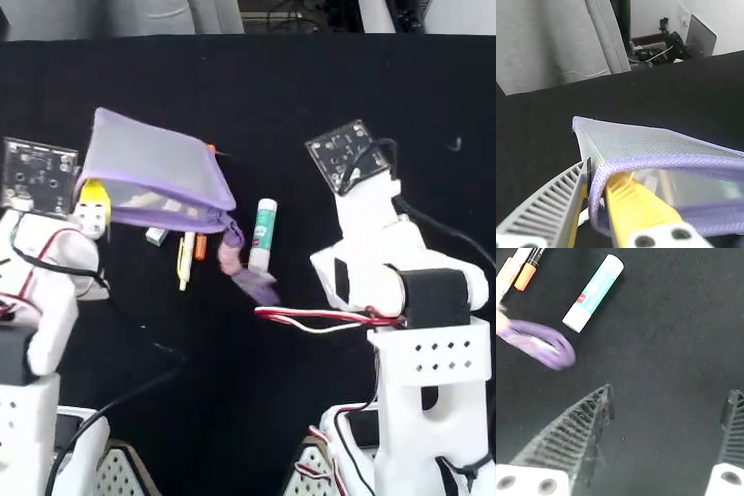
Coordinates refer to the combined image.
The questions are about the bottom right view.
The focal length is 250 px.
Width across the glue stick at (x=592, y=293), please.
~2 cm.

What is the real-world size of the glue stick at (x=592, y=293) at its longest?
~8 cm.

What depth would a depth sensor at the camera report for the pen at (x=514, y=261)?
~24 cm.

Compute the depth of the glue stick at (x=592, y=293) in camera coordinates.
~23 cm.

